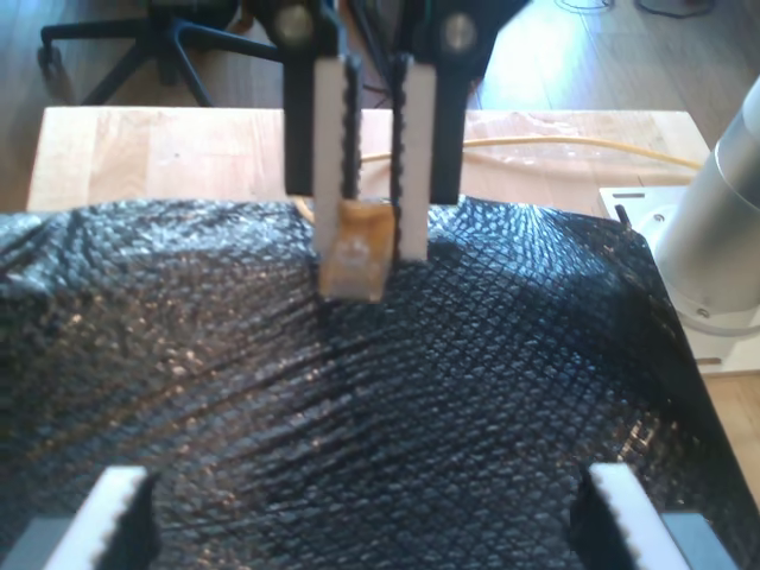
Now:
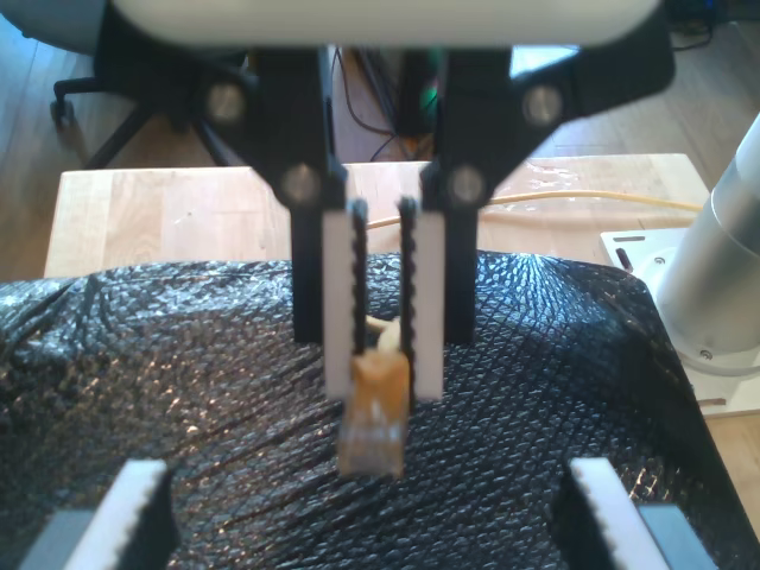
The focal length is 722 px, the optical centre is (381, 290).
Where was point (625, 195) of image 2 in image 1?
[626, 151]
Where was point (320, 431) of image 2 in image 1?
[310, 376]
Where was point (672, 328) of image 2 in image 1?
[670, 285]
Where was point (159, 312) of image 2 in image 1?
[144, 250]
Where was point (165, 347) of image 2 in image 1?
[150, 285]
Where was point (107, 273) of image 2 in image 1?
[90, 208]
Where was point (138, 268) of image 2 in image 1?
[122, 205]
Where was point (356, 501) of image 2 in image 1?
[347, 446]
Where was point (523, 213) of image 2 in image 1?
[521, 165]
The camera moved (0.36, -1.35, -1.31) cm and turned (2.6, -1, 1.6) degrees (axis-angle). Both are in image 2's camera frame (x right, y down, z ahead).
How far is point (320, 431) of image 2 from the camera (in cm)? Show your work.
Match in image 1: (310, 376)
Lens distortion: small
Without the rotation = (310, 376) rotated by (-2.6, 1, -1.6) degrees = (325, 411)
Shift in y = 411 - 431 = -20 px
Pixels from centre = 411 - 290 = 121 px
Depth = (focal length * move down - pixels from centre * move ahead) / shift = (722 * (-1.35) - 121 * (-1.31)) / (-20) = (-974.7 - (-158.51)) / (-20) = -816.19 / (-20) = 40.8 cm
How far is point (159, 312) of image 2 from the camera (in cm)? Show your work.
Match in image 1: (144, 250)
Lens distortion: small
Without the rotation = (144, 250) rotated by (-2.6, 1, -1.6) degrees = (158, 289)
Shift in y = 289 - 312 = -23 px
Pixels from centre = 289 - 290 = -1 px
Depth = (focal length * move down - pixels from centre * move ahead) / shift = (722 * (-1.35) - (-1) * (-1.31)) / (-23) = (-974.7 - 1.31) / (-23) = -976.01 / (-23) = 42.4 cm
